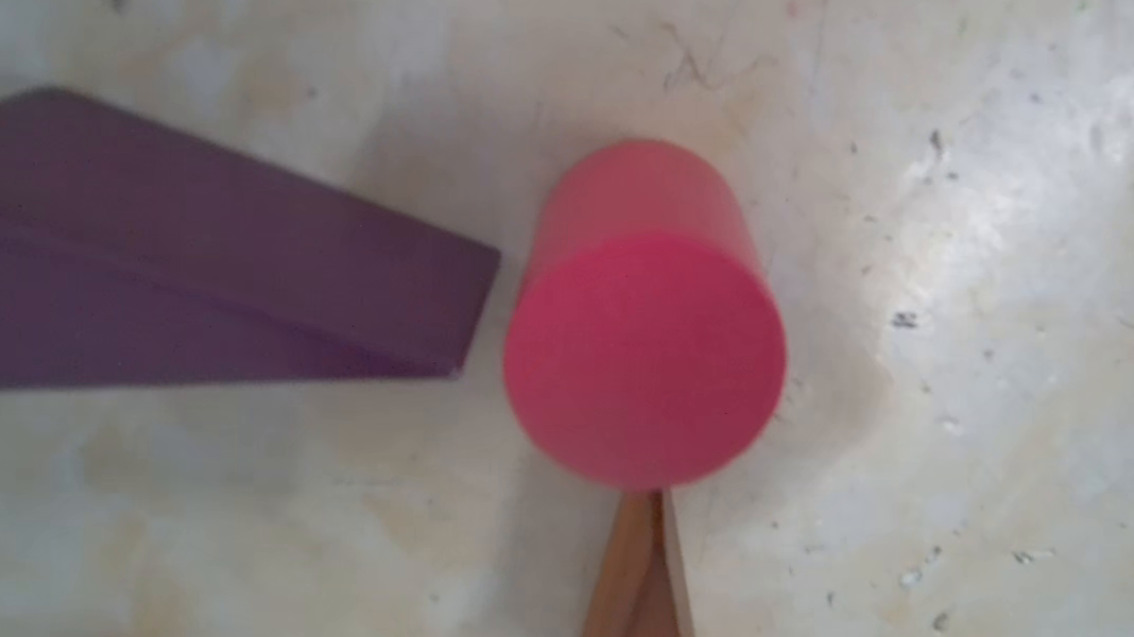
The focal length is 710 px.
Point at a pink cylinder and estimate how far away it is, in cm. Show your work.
Location: (645, 337)
Edge pixels: (523, 282), (786, 355)
Apparent size = √((786 − 523)² + (355 − 282)²) = 273 px
Real size ≈ 2.7 cm
Distance = focal length × real size / apparent size = 710 × 2.7 / 273 = 7.0 cm
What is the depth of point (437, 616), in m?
0.13
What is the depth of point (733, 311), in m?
0.07
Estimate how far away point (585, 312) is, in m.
0.07
